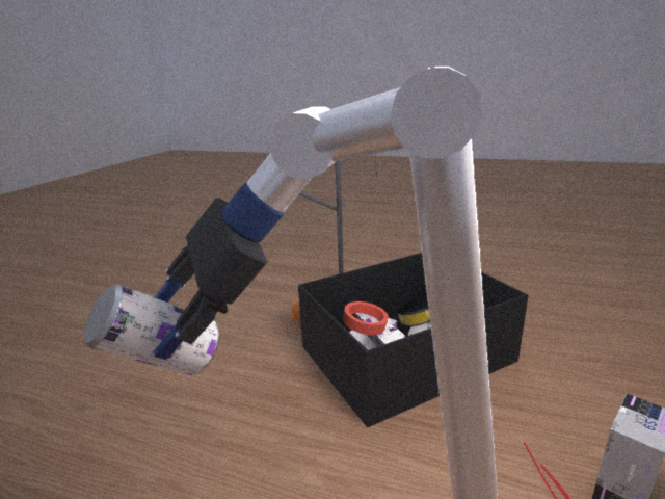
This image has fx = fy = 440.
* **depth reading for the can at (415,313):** 990 mm.
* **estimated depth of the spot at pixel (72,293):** 1372 mm.
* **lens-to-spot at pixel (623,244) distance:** 1576 mm.
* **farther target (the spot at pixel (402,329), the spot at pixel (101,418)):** The spot at pixel (402,329).
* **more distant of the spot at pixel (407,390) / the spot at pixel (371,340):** The spot at pixel (371,340).
